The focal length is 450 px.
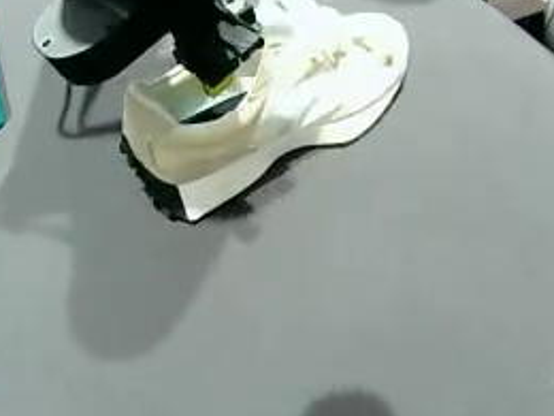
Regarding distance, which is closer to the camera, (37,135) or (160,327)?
(160,327)

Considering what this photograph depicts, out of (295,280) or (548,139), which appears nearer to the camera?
(295,280)

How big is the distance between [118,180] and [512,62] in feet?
1.47

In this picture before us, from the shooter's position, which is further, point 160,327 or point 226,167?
point 226,167

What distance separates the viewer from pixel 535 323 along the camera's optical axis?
30.8 cm

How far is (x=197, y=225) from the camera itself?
37.3 cm

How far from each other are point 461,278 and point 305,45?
0.22 metres

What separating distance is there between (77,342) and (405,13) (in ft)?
1.66

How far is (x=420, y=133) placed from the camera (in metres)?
0.41

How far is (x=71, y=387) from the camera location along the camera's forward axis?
30.7 centimetres

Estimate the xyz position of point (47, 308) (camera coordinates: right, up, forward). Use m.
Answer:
(-0.197, -0.078, 0.343)

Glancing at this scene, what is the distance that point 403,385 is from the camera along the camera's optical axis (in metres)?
0.29

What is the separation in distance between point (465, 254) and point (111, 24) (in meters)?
0.30

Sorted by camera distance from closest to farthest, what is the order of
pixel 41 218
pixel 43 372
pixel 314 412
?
pixel 314 412
pixel 43 372
pixel 41 218

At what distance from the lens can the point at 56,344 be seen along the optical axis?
326mm

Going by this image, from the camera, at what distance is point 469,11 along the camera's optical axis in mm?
515

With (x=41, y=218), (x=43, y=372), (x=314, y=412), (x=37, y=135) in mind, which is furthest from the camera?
(x=37, y=135)

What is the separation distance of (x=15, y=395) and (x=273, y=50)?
1.117 feet

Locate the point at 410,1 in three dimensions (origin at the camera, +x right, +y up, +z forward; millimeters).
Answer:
(166, 275, 527)

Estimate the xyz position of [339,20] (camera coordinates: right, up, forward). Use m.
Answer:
(0.051, 0.162, 0.360)

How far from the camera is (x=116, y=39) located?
207 mm

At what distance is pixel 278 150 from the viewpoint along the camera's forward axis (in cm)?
37.6

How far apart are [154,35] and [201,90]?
0.357 ft
